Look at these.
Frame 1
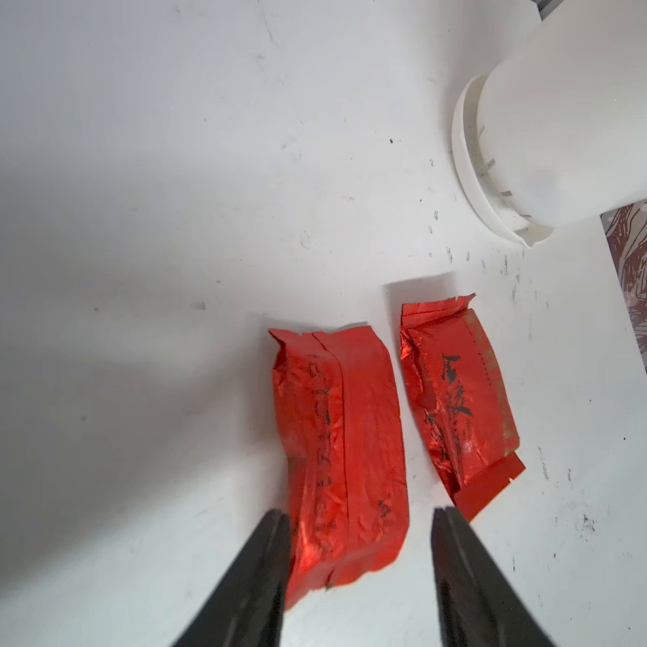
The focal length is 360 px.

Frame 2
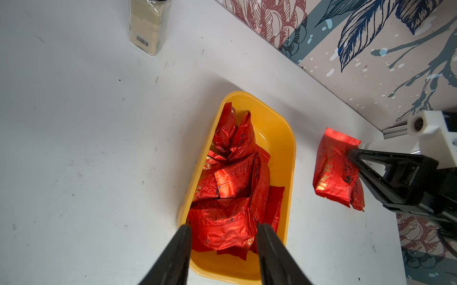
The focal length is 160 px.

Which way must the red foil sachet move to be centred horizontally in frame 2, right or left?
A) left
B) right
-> A) left
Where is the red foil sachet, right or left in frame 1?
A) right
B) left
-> A) right
